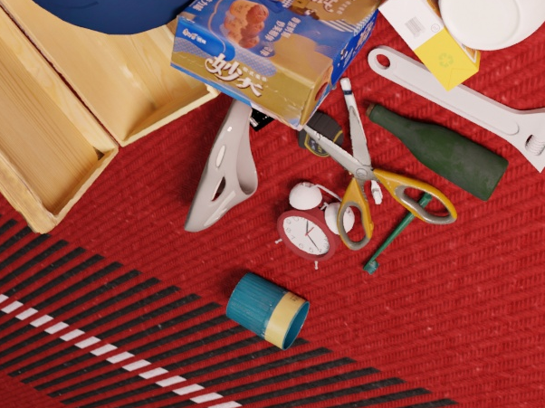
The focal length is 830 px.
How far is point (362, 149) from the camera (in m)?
1.043
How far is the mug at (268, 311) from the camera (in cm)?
130.0
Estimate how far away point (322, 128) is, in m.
1.046
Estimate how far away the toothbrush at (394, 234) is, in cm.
111.0
